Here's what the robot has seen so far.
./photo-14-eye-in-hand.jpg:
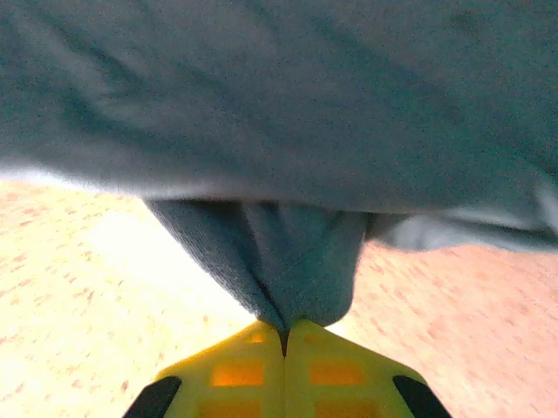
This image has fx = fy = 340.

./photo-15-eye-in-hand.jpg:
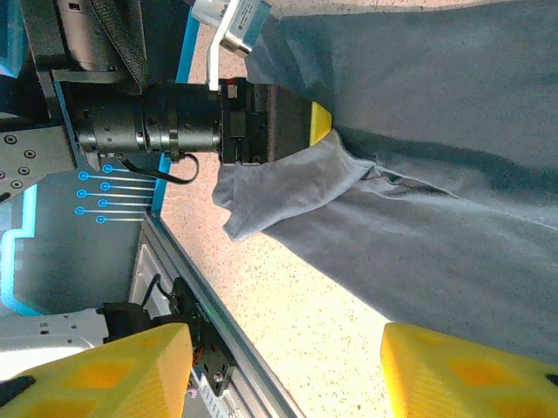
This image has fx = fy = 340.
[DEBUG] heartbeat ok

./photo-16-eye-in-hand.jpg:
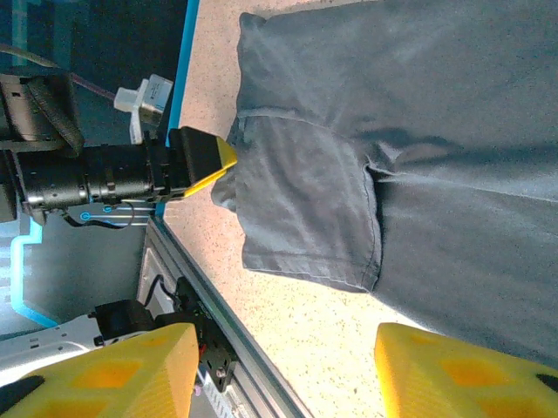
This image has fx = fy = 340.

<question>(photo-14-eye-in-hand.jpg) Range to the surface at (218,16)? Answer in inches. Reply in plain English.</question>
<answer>The surface at (218,16) appears at a camera distance of 5.5 inches.</answer>
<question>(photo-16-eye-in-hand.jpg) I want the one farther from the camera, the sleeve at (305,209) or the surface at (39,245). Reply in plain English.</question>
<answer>Comparing the surface at (39,245) and the sleeve at (305,209), the more distant object is the surface at (39,245).</answer>
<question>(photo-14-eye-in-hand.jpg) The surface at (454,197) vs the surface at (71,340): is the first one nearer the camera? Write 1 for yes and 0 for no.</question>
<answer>1</answer>
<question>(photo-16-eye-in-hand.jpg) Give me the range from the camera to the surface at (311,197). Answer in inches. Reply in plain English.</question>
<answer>Looking through the camera, the surface at (311,197) is about 13.4 inches away.</answer>
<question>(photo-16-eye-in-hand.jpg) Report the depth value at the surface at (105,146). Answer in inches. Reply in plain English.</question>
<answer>The z-distance from the camera to the surface at (105,146) is 12.9 inches.</answer>
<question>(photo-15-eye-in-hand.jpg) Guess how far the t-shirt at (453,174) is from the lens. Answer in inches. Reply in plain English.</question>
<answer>The t-shirt at (453,174) appears at a camera distance of 9.3 inches.</answer>
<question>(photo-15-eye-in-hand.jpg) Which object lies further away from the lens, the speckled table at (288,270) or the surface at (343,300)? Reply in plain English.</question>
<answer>Between the speckled table at (288,270) and the surface at (343,300), the more distant from the lens is the speckled table at (288,270).</answer>
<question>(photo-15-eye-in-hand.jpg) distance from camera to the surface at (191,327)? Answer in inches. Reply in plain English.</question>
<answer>Seen from the camera, the surface at (191,327) lies at a depth of 19.3 inches.</answer>
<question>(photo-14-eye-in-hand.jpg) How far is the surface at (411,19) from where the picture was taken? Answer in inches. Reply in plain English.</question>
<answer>Judging by eye, the surface at (411,19) is 5.3 inches from the camera.</answer>
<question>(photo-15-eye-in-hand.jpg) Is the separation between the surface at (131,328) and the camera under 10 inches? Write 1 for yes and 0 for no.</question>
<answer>0</answer>
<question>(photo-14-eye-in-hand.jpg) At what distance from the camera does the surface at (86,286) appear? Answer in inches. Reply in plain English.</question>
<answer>The range from the camera to the surface at (86,286) is 7.0 inches.</answer>
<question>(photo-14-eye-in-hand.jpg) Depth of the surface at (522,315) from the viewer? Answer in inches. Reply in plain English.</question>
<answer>Measured from the camera, the surface at (522,315) is 6.5 inches away.</answer>
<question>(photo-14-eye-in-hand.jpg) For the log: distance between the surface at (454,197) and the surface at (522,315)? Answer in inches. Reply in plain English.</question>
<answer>From the surface at (454,197) to the surface at (522,315) it is 3.0 inches.</answer>
